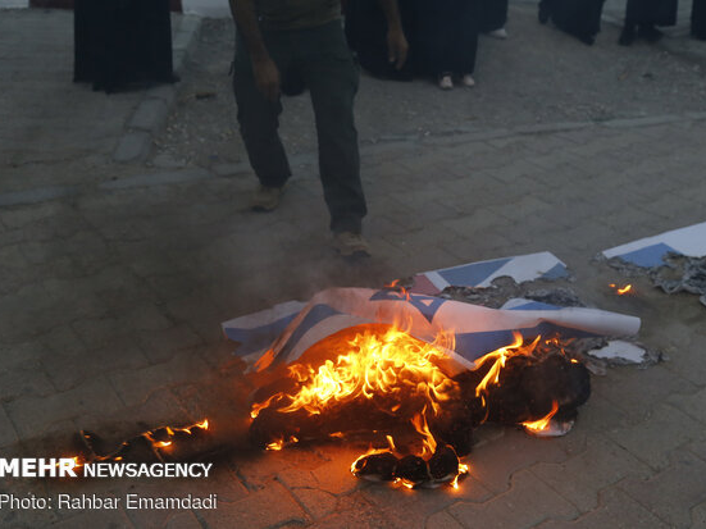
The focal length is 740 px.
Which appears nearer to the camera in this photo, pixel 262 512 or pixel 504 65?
pixel 262 512

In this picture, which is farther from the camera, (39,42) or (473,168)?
(39,42)

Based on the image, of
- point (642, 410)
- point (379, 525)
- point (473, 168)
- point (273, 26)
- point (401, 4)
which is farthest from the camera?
point (401, 4)

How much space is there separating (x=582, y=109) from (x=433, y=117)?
5.92ft

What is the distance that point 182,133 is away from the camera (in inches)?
258

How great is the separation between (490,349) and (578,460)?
0.65 metres

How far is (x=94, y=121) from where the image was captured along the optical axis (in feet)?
21.6

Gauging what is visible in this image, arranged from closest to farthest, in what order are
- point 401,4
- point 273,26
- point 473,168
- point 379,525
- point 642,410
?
point 379,525 < point 642,410 < point 273,26 < point 473,168 < point 401,4

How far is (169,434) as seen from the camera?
120 inches

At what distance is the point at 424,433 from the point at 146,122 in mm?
4525

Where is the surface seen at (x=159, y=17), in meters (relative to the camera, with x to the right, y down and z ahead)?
(-1.86, -2.38, 7.21)

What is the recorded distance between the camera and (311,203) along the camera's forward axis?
539 centimetres

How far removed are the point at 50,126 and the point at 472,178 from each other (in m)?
3.62

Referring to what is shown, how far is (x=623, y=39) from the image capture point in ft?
33.3

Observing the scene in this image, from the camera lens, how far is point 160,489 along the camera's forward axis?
279 centimetres

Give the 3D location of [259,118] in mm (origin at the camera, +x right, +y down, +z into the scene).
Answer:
(-616, -963, 4921)

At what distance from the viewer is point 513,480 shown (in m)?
2.86

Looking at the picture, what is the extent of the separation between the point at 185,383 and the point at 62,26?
740 cm

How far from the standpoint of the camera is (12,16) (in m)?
9.60

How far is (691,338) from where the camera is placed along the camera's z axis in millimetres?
3834

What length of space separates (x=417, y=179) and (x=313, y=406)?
317cm

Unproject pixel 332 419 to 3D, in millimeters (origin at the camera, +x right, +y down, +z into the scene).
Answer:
(-83, 631, 3030)

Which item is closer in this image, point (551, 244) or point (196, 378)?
point (196, 378)
